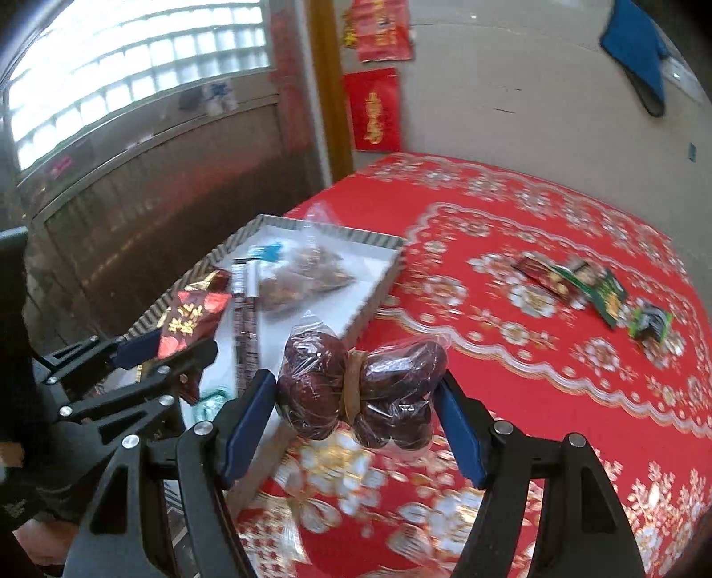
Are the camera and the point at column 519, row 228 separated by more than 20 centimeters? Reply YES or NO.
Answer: YES
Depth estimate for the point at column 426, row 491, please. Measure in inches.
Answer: Roughly 5.8 inches
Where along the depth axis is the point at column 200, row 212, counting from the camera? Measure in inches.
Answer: Roughly 19.8 inches
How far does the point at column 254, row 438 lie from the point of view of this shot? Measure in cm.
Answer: Roughly 8.3 centimeters
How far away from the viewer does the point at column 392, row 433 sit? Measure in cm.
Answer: Roughly 10.0 centimeters
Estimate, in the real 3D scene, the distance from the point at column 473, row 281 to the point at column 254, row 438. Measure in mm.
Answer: Roughly 271 millimeters
